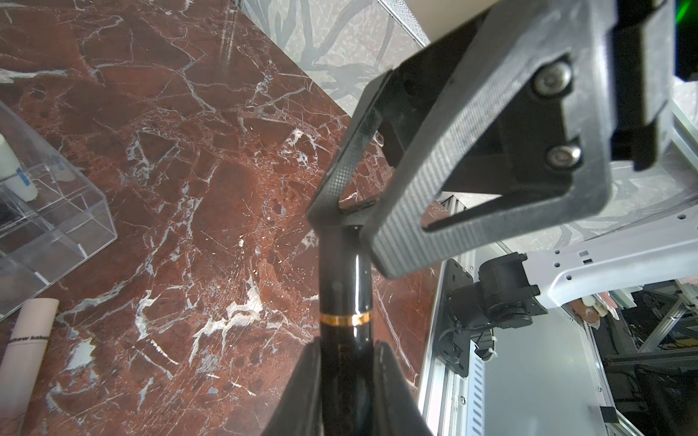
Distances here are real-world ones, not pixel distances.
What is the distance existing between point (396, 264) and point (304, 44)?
70.1 cm

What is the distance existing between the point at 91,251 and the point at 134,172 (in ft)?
0.315

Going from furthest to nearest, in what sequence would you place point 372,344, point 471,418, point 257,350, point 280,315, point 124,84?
1. point 471,418
2. point 124,84
3. point 280,315
4. point 257,350
5. point 372,344

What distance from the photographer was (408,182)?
6.2 cm

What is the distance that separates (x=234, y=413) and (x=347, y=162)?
0.258 m

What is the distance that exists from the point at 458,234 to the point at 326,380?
0.202 feet

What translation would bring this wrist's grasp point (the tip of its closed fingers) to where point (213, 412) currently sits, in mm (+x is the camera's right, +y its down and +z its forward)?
(-124, 118, 130)

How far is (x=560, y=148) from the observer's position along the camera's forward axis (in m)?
0.072

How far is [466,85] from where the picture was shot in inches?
2.42

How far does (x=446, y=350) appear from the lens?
39.0 centimetres

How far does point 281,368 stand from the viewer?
0.270 meters

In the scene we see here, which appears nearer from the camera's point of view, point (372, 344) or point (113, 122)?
point (372, 344)

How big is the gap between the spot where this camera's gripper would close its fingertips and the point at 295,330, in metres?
0.225

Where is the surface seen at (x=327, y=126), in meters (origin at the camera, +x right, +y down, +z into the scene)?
(-0.043, -0.182, 0.526)

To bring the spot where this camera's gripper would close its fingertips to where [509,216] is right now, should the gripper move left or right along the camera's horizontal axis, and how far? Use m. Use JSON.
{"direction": "right", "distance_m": 0.048}

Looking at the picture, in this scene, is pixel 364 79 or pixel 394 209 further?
pixel 364 79

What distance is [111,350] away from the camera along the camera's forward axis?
0.209 metres

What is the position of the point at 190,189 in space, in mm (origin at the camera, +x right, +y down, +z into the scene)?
(-199, -32, 310)

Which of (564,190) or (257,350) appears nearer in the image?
(564,190)

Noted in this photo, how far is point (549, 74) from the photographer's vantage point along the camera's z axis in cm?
6.4

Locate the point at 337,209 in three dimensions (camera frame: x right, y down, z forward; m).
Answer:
(-0.004, -0.003, 0.106)

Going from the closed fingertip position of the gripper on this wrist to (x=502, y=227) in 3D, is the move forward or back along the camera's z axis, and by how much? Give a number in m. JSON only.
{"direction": "back", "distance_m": 0.022}

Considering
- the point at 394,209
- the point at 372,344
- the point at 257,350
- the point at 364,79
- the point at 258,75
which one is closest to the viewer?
the point at 394,209

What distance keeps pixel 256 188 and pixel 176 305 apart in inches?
6.81

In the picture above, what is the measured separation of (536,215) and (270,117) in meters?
0.453

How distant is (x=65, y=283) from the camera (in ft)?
0.700

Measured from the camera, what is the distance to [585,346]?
690 mm
